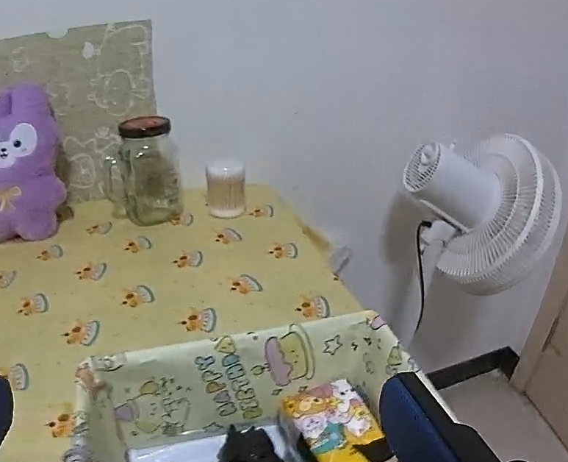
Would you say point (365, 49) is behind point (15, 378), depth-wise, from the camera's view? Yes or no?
Yes
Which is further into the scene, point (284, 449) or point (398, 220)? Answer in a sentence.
From the camera's viewpoint, the farther of point (284, 449) and point (398, 220) is point (398, 220).
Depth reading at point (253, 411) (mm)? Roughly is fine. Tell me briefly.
Point (253, 411) sits 291 millimetres from the camera.
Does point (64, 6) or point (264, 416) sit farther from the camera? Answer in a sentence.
In terms of distance to the camera, between point (64, 6) and point (264, 416) the larger belongs to point (64, 6).
